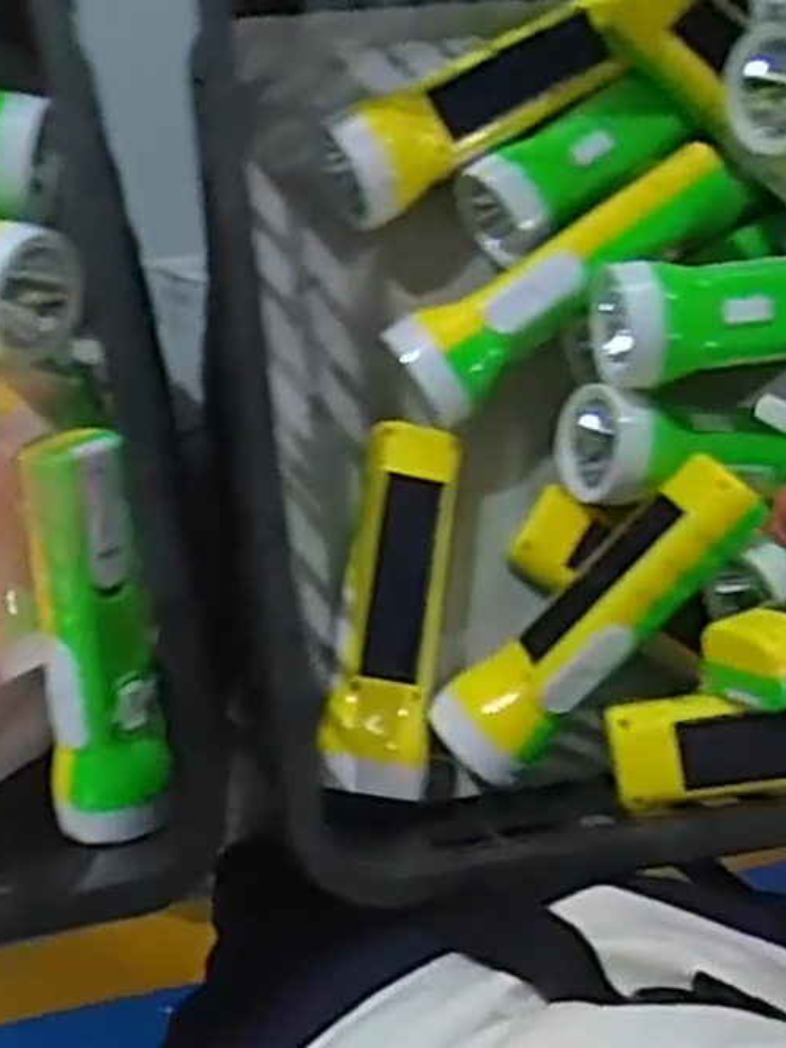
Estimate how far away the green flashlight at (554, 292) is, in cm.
55.9
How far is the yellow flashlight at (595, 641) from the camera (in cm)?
53.4
